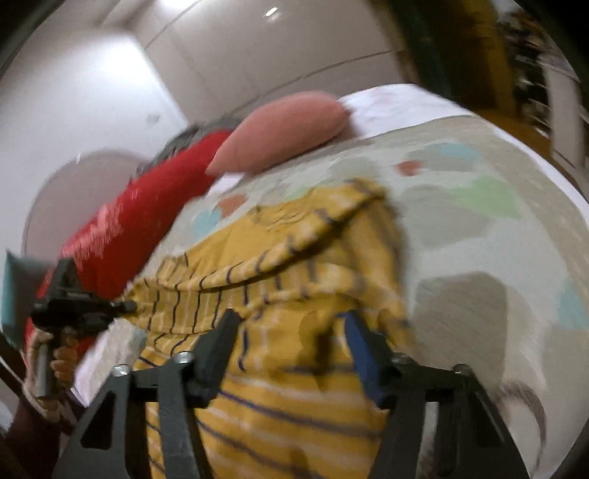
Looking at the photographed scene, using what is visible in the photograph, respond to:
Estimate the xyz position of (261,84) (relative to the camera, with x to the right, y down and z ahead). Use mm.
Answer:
(-269, -1554, 1645)

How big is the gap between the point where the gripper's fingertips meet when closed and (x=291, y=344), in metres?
0.045

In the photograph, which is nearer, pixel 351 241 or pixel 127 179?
pixel 351 241

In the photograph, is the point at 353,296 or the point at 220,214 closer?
the point at 353,296

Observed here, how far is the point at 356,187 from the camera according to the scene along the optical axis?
22.5 centimetres

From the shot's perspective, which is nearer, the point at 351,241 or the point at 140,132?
the point at 351,241

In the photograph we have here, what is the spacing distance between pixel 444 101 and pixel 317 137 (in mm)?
470

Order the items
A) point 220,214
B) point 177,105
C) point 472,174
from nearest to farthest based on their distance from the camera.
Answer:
point 472,174 → point 220,214 → point 177,105

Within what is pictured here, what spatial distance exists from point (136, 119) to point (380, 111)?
1999mm

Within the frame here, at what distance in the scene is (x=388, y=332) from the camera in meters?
0.148

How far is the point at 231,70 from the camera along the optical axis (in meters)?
1.543

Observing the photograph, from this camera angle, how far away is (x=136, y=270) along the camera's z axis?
21.65 inches

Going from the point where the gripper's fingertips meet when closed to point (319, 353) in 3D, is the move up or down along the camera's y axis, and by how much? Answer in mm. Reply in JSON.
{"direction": "down", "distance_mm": 35}

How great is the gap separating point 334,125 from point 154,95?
227.1cm

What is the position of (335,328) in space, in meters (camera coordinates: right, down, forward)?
(0.033, 0.055, 0.161)

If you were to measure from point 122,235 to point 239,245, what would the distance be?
0.412 metres

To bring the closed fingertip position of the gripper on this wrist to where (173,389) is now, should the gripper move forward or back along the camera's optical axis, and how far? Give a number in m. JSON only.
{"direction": "back", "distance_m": 0.070}

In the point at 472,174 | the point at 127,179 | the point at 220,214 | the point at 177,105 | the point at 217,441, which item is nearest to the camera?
the point at 217,441

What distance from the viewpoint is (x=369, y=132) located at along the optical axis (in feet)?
1.628

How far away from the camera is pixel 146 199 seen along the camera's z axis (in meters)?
0.576

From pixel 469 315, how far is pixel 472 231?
0.314 ft

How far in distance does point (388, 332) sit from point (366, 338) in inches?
2.89

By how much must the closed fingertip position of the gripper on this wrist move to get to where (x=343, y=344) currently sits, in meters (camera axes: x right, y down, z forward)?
(0.037, 0.029, 0.021)

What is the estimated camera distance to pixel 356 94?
3.013ft

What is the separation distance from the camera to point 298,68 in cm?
148.8

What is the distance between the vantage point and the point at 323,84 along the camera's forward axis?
62.10 inches

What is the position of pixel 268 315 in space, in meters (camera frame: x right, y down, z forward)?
(-0.019, 0.054, 0.193)
